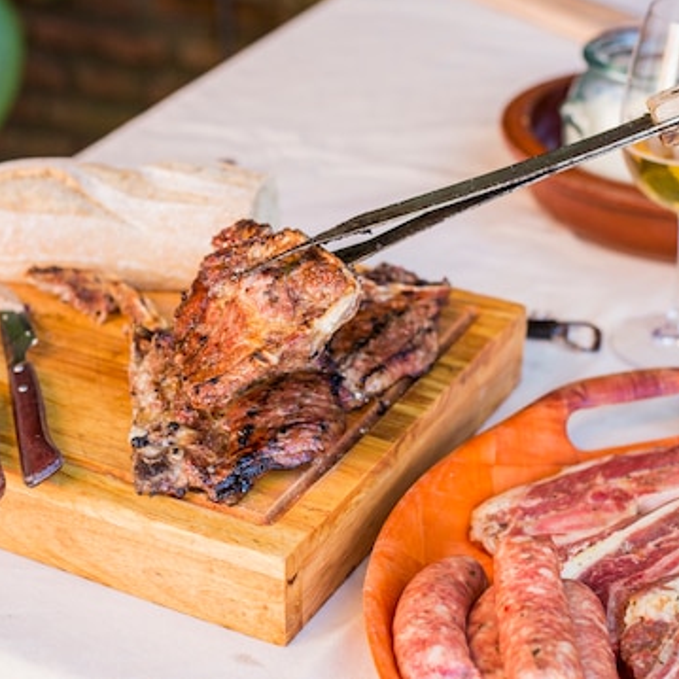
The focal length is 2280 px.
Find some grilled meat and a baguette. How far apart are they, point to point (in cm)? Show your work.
Grilled meat: pixel (267, 362), depth ~ 114.5 cm
Baguette: pixel (91, 220), depth ~ 134.9 cm
Gap across the image ~ 12.8 cm
Depth gap = 134.9 - 114.5 = 20.4 cm
Total distance = sqrt(gap across the image**2 + depth gap**2) = sqrt(12.8**2 + 20.4**2) = 24.1 cm
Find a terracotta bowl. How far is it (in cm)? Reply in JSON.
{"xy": [642, 216], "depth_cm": 144.2}
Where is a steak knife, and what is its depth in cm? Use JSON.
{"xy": [25, 390], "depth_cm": 120.6}
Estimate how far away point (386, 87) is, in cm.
178.7
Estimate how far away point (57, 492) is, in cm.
114.3
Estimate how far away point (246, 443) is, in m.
1.143
